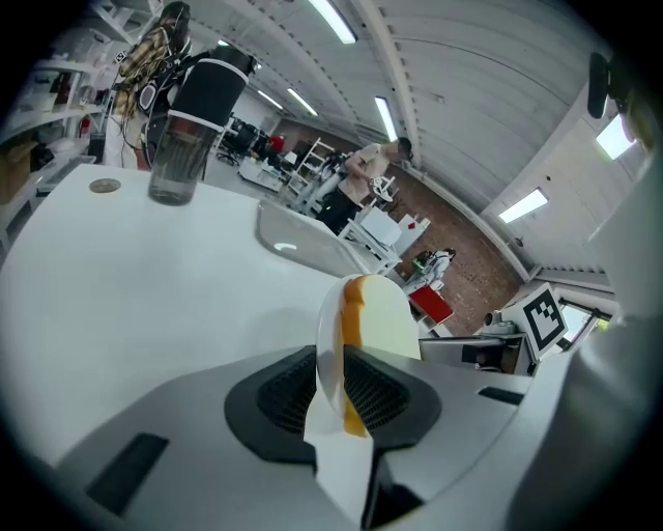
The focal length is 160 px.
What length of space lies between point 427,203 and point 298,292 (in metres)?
4.283

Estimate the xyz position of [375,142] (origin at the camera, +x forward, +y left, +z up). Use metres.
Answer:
(3.463, -1.220, 3.308)

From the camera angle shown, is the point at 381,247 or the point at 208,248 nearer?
the point at 208,248

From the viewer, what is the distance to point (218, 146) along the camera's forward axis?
345.1cm

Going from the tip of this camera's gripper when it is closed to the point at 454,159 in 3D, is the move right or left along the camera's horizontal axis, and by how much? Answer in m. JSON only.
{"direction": "right", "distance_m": 2.372}

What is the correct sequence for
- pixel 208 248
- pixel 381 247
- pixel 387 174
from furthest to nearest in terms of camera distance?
pixel 387 174
pixel 381 247
pixel 208 248

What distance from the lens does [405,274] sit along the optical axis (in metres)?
3.676

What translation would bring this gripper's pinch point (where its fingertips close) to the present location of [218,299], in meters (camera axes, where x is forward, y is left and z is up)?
(0.043, 0.133, 0.017)

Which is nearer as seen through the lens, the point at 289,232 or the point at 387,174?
the point at 289,232

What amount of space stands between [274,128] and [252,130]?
2.707m

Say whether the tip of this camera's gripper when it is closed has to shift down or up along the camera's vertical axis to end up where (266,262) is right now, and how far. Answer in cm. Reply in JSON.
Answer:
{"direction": "up", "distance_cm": 6.0}

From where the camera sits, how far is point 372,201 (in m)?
3.600

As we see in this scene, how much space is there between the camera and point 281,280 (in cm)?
24.7

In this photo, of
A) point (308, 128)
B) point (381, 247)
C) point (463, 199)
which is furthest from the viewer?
point (308, 128)

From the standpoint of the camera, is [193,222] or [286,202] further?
[286,202]

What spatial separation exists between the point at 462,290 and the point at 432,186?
8.352 ft

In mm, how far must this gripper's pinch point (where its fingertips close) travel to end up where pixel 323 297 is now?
178

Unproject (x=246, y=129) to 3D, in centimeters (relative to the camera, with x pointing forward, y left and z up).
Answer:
(308.7, 222.8, 366.8)

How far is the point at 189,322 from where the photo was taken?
0.376 feet

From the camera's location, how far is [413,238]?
3099 millimetres

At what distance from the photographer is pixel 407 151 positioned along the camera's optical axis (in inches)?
54.48

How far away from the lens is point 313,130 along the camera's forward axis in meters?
4.701

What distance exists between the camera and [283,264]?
281mm

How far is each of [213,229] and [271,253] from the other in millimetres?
110

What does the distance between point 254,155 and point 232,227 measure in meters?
3.743

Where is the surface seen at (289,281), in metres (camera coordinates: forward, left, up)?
(0.259, 0.068, -0.025)

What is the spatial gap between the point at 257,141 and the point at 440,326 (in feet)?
26.999
